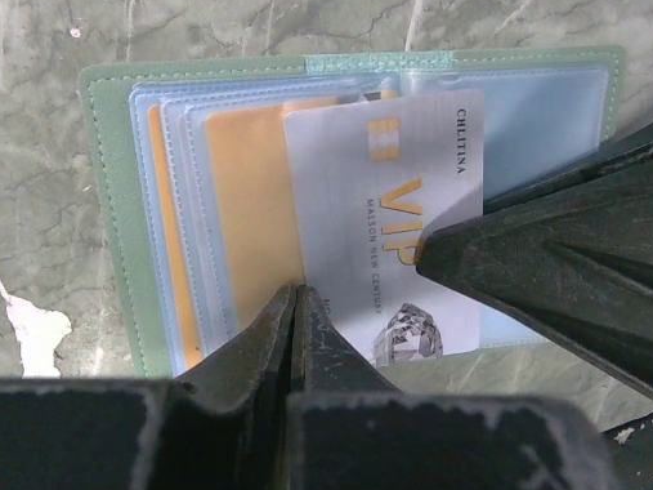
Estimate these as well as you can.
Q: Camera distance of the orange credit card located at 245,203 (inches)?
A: 5.8 inches
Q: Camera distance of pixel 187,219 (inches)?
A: 5.7 inches
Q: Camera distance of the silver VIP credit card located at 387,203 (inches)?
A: 6.0 inches
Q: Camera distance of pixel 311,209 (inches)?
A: 5.8 inches
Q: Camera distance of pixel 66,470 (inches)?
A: 1.3 inches
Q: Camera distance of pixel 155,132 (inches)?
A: 5.3 inches
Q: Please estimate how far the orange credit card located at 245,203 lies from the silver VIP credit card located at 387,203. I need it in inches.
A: 1.7 inches
